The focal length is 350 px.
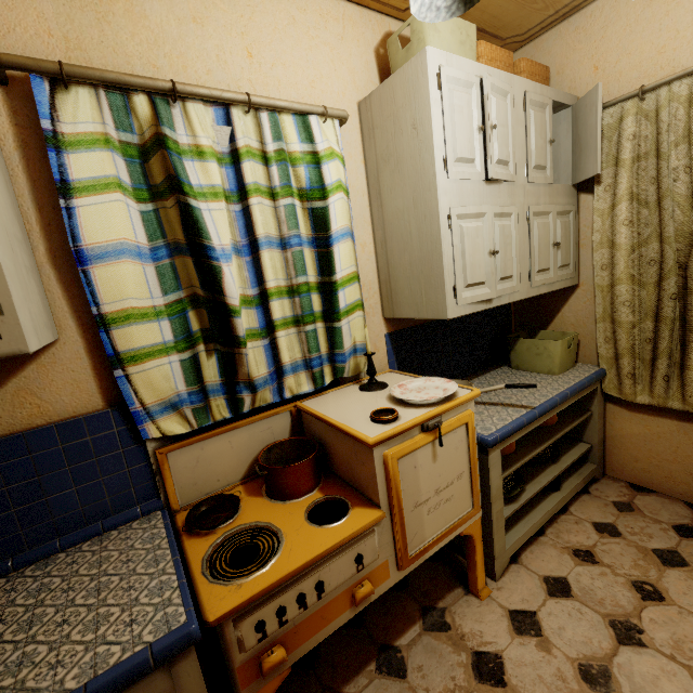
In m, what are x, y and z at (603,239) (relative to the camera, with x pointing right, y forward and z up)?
(1.54, 2.07, 0.64)

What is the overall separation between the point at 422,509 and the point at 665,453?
184 cm

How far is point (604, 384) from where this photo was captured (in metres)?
2.25

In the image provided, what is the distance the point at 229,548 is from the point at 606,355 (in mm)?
2371

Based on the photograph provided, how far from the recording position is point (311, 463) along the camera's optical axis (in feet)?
4.72

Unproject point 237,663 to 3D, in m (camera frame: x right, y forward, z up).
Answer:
(-0.31, 1.00, -0.92)

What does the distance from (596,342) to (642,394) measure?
0.41 metres

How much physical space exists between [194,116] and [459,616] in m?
2.42

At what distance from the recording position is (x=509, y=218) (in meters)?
1.81

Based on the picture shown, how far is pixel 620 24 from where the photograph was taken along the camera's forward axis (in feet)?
6.17

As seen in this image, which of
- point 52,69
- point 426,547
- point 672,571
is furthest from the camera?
point 672,571

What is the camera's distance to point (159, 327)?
4.39ft

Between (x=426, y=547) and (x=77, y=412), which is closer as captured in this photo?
(x=77, y=412)

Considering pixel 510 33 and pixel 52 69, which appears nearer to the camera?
pixel 52 69

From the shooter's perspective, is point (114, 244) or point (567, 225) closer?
point (114, 244)

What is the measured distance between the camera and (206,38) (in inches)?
54.1

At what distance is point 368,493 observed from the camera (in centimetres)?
131

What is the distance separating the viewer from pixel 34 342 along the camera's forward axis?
83 centimetres

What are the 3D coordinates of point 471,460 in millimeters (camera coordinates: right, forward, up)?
(547, 1516, -500)

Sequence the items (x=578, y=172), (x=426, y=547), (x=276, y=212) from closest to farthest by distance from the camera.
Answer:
(x=426, y=547), (x=276, y=212), (x=578, y=172)

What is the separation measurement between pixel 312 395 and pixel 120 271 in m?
0.96

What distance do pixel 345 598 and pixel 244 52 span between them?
2.17 m

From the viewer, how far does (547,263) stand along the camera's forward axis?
6.64 feet
